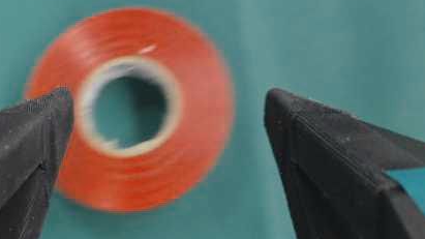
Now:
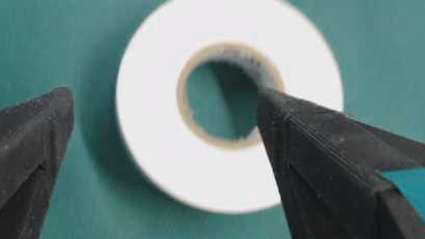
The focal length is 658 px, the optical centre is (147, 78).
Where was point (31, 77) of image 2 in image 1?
[406, 52]
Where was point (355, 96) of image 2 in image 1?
out of view
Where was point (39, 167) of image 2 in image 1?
on the gripper
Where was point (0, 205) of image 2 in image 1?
on the gripper
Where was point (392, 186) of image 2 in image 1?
on the gripper
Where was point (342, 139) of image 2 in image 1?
on the gripper
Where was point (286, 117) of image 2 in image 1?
on the gripper
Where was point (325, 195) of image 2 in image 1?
on the gripper
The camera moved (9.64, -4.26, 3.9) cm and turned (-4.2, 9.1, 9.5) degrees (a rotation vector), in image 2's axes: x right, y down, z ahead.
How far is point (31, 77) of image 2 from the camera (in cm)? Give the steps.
In image 1: (406, 52)
Lens distortion: small
Corrected for the turn = (406, 52) rotated by (4.2, -9.1, -9.5) degrees = (282, -26)
Parallax in x = 282 - 31 = 251 px
Pixels from centre = 282 - 147 = 135 px
Depth = (focal length * move right - pixels from centre * move ahead) / parallax = (658 * 9.64 - 135 * 3.9) / 251 = (6343.12 - 526.5) / 251 = 5816.62 / 251 = 23.2 cm
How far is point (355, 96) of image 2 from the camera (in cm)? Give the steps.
In image 1: out of view, so can't triangulate
Depth by eye: about 24.2 cm
